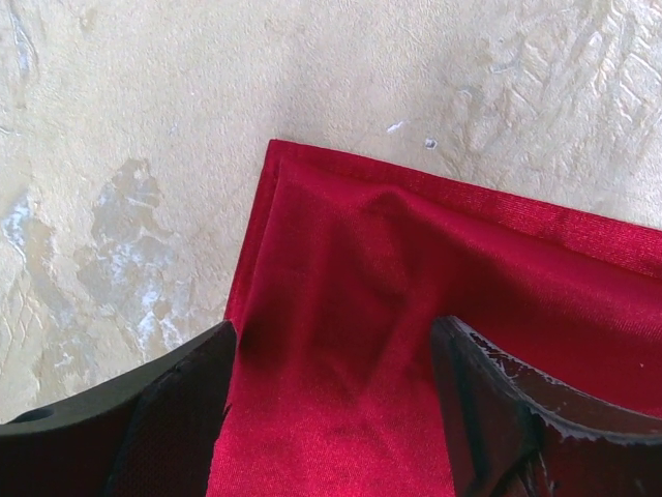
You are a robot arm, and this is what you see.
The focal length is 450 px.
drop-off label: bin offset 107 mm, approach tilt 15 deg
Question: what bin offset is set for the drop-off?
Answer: The bin offset is set to 107 mm.

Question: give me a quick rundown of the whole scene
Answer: A red piece of fabric with a hemmed edge lies on a worn, off-white surface with some stained or peeling patches. Two dark gripper fingers reach in from the bottom of the frame, over the fabric.

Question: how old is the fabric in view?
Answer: Can't tell from the photo.

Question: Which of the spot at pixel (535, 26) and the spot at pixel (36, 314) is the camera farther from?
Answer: the spot at pixel (36, 314)

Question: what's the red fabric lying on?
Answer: It's lying on a pale, worn surface with scuffs and patches.

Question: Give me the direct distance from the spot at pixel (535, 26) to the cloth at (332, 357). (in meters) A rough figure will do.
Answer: 0.13 m

